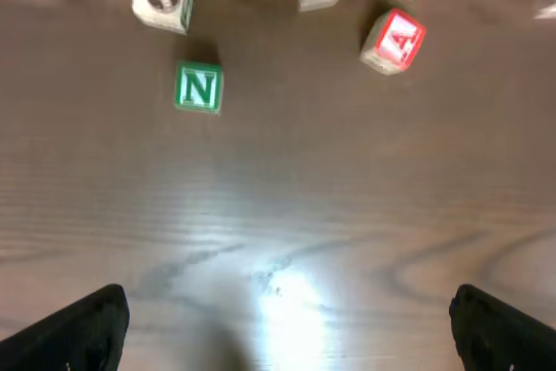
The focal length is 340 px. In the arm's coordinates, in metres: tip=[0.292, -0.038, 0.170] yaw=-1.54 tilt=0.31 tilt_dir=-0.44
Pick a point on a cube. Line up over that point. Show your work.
Cube: pixel (393, 41)
Spot straight below the gripper: (254, 186)
Error right in the picture ~ 0.095 m
Error up in the picture ~ 0.107 m
Picture right, in the arm's axes = (cos(yaw), sin(yaw)) = (cos(-1.54), sin(-1.54)) = (0.031, -1.000)
Picture up, in the arm's axes = (-sin(yaw), cos(yaw)) = (1.000, 0.031)
Move = error right * picture right + error up * picture up = 0.095 * (0.031, -1.000) + 0.107 * (1.000, 0.031) = (0.110, -0.092) m
Goal = tip + move = (0.292, -0.038) + (0.110, -0.092) = (0.402, -0.130) m
Length of the move = sqrt(0.110**2 + (-0.092)**2) = 0.143 m
Already lined up (within 0.02 m)? 0.143 >= 0.02, so no
